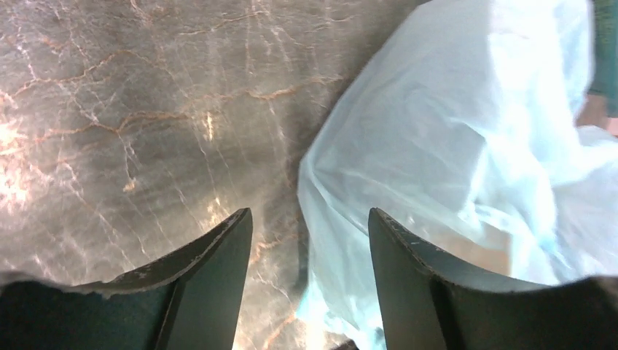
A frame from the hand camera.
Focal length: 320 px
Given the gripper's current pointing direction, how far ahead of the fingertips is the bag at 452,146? Still 16 millimeters.
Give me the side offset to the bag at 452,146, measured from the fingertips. Best guess: 62 millimeters right.
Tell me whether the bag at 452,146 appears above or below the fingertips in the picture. The bag at 452,146 appears above the fingertips in the picture.
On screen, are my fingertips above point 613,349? Yes.
